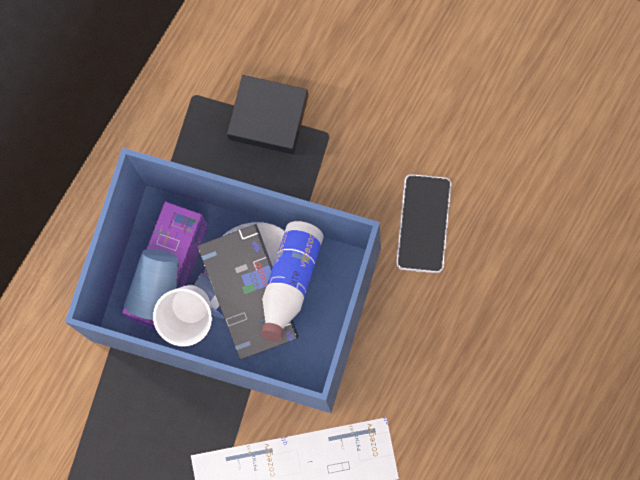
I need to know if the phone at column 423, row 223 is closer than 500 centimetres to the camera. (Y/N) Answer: Y
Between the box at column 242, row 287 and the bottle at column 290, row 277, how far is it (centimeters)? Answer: 8 centimetres
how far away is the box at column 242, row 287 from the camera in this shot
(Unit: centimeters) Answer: 256 centimetres
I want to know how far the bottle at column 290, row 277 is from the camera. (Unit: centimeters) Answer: 251 centimetres
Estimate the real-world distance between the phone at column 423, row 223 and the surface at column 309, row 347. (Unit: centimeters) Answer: 25 centimetres
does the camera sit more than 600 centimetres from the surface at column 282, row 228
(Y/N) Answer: N
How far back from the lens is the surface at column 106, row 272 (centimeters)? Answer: 266 centimetres
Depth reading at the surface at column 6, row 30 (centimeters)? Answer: 281 centimetres
